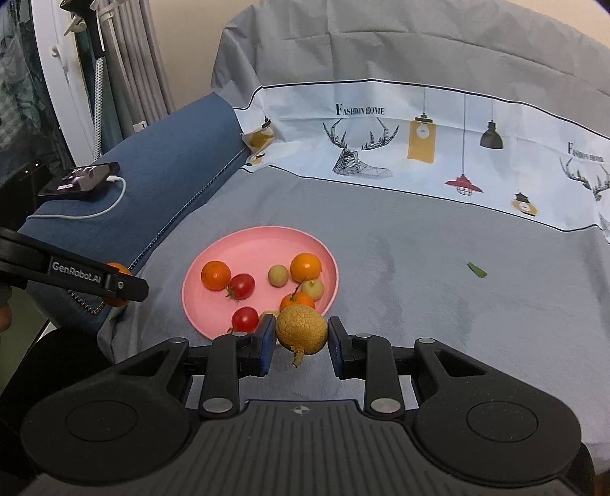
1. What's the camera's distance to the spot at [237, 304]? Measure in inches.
13.7 inches
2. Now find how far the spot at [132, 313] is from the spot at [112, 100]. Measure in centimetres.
75.7 centimetres
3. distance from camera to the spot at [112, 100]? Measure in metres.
0.654 metres
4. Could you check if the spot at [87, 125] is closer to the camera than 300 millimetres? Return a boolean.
false
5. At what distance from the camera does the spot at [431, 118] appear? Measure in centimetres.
54.5 centimetres
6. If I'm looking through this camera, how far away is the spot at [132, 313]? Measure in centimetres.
33.0 centimetres
